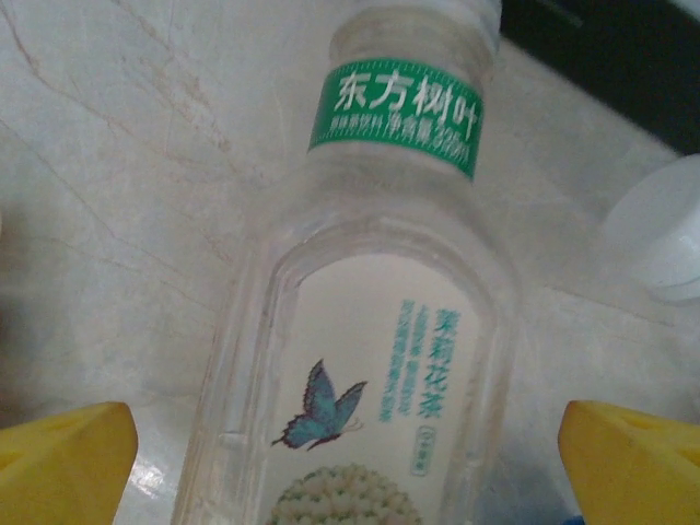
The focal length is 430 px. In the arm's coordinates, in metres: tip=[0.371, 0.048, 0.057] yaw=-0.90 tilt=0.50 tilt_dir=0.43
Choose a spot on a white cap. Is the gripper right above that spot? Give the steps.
White cap: pixel (652, 226)
Going straight down, the gripper lands at: (347, 426)
Gap right in the image ≈ 0.070 m
Gap up in the image ≈ 0.043 m
Image right, in the arm's axes = (cos(yaw), sin(yaw)) = (cos(-0.90), sin(-0.90)) = (0.622, -0.783)
Image up, in the arm's axes = (-sin(yaw), cos(yaw)) = (0.783, 0.622)
Move = gap right × image right + gap up × image up = 0.070 × (0.622, -0.783) + 0.043 × (0.783, 0.622) = (0.077, -0.028) m
Goal = tip + move = (0.371, 0.048) + (0.077, -0.028) = (0.448, 0.020) m
Length of the move = √(0.077² + (-0.028)²) = 0.082 m
Lined up (within 0.02 m)? 0.082 ≥ 0.02, so no
